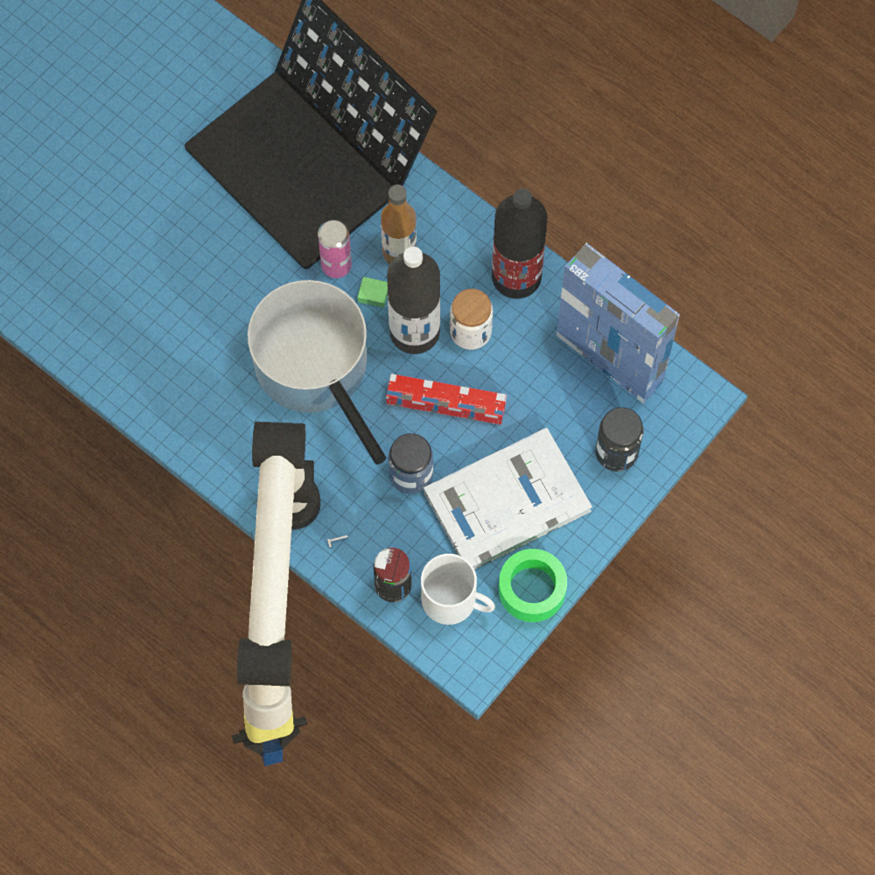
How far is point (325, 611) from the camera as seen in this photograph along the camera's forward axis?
15.551 feet

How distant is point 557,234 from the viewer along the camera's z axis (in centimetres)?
503.3

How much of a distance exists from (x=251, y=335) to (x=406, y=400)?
0.935 ft

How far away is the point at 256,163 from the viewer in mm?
4218

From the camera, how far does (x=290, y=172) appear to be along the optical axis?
4.21 metres

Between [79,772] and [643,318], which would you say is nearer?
[643,318]

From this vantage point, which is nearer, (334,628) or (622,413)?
(622,413)

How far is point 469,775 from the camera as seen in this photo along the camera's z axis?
4623mm

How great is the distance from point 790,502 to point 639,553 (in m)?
0.33

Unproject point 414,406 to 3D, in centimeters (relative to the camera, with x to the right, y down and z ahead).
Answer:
(-4.0, -5.3, 405.3)

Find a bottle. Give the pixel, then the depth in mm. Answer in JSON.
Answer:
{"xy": [397, 224], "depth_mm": 4015}

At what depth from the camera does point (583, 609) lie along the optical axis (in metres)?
4.74

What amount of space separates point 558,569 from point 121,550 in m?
1.21

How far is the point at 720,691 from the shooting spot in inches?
184.33

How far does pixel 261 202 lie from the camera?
13.749ft

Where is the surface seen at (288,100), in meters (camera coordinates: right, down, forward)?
(-0.268, -0.607, 4.262)

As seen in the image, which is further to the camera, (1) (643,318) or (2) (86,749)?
(2) (86,749)

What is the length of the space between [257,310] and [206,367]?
0.16 meters
